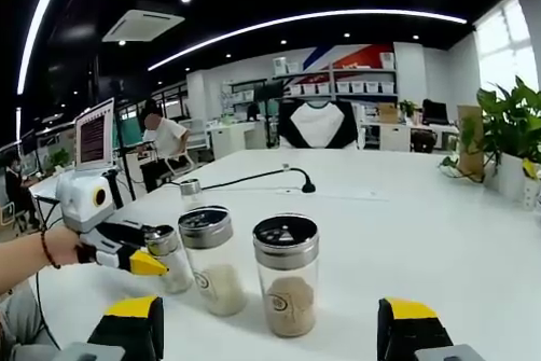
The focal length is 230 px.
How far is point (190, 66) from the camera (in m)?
5.20
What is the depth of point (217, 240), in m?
0.20
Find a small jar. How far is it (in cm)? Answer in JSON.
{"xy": [286, 237], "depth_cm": 16.9}
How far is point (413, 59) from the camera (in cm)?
342.4
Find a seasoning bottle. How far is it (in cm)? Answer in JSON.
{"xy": [163, 245], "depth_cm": 24.7}
